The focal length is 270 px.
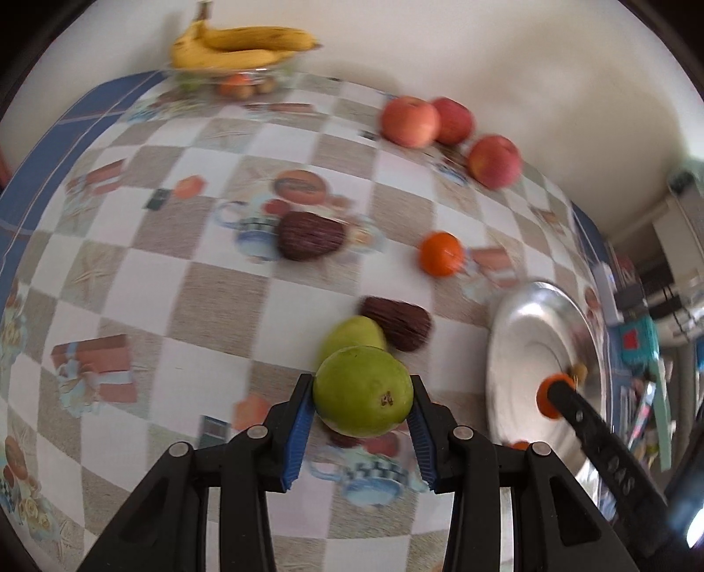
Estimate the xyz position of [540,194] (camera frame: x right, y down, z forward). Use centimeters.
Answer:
(32.8, -20.5, 36.9)

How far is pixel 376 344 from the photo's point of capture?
6.43 inches

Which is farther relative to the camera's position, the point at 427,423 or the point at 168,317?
the point at 168,317

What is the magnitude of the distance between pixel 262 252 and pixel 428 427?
0.560 feet

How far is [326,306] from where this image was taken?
196 mm

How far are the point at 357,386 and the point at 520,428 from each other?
0.221 meters

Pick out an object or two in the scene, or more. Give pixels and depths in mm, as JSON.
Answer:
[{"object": "green pear", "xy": [364, 389], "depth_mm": 86}, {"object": "bowl", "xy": [519, 325], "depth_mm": 247}, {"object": "loose mandarin", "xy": [441, 254], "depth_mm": 206}]

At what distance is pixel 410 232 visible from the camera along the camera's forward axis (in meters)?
0.239

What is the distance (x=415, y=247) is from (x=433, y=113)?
179mm

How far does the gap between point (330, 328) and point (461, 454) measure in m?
0.138

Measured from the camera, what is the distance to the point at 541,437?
0.706ft

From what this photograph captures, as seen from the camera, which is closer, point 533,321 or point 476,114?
point 533,321

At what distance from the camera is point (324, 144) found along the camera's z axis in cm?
24.7

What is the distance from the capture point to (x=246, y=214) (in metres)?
0.199

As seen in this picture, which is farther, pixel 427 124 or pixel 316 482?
pixel 427 124

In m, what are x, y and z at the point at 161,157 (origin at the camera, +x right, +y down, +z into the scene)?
(-0.198, -0.154, 0.190)

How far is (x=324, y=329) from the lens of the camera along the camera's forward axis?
190mm

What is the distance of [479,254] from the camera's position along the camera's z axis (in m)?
0.256
